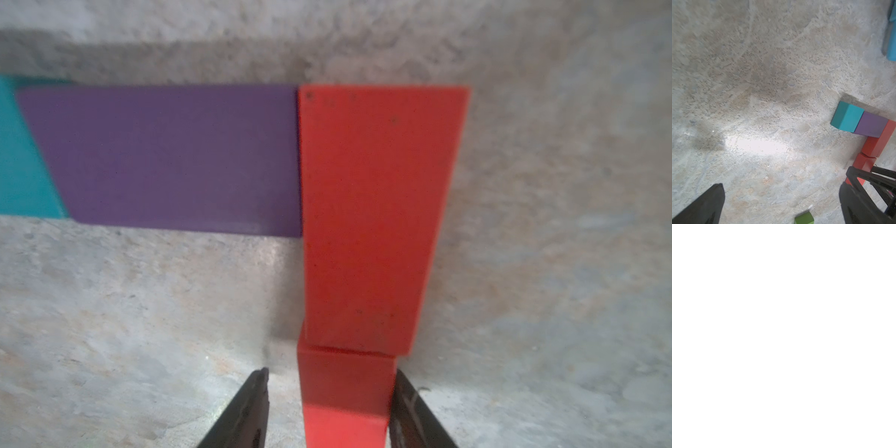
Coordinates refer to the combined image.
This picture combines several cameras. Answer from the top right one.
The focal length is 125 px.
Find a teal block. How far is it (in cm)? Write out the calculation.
Position in the image: (847, 118)
Endpoints: (834, 112), (858, 122)
Size in pixels = √((858 − 834)² + (122 − 112)²) = 26 px
Actual size ≈ 3.1 cm
Depth = focal length × actual size / size in pixels = 125 × 3.1 / 26 = 14.9 cm
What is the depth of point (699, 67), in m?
0.088
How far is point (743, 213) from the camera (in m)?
0.153
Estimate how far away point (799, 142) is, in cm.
14.8
